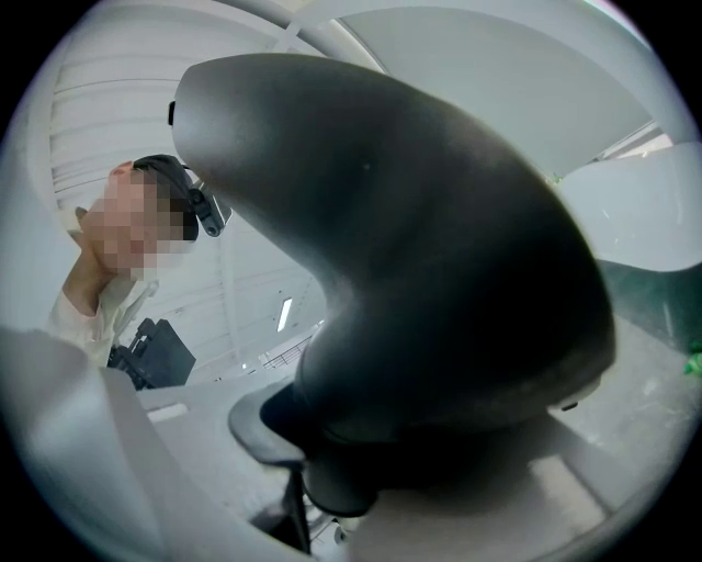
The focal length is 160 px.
By my estimate, point <222, 238> is 5.6ft from the camera.
The vector from point <231, 227> to point <222, 238> has a length of 0.6ft.
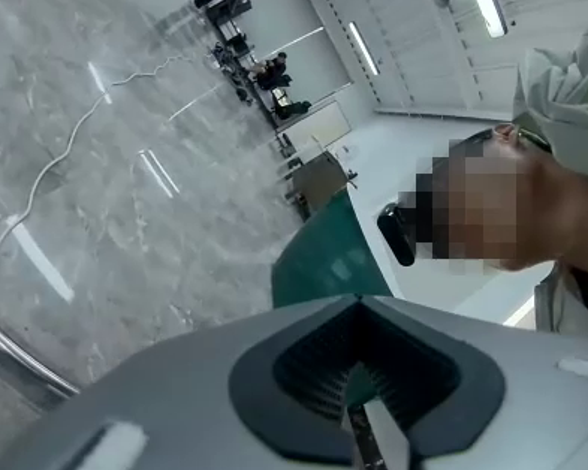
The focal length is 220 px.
By my estimate, point <427, 145> is 9.3ft from the camera.
The vector from point <362, 186> to point <276, 68> has a length of 13.6ft.
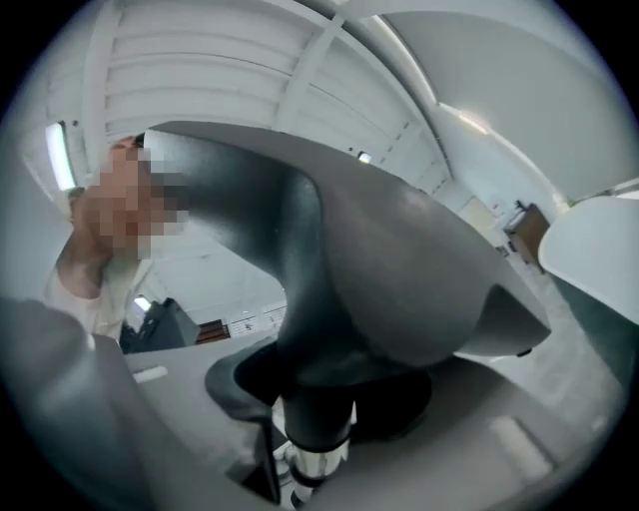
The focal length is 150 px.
By my estimate, point <323, 115> is 4.7ft from the camera.
The vector from point <304, 117> to point <349, 127> has a length of 2.3ft.
